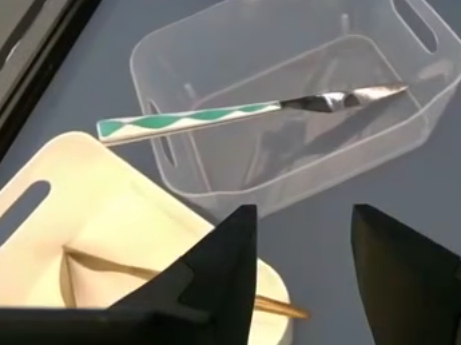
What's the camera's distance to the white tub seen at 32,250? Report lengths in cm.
approx. 30.7 centimetres
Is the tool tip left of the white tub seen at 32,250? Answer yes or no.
no
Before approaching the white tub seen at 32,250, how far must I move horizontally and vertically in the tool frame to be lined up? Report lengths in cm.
left 17.5 centimetres, down 11.9 centimetres
